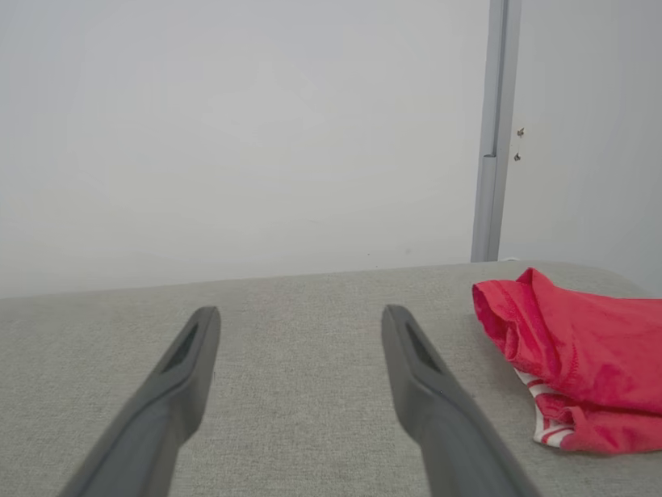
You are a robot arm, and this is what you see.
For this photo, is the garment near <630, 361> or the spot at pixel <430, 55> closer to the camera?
Comparing how far the garment near <630, 361> and the spot at pixel <430, 55> are from the camera, the nearer is the garment near <630, 361>.
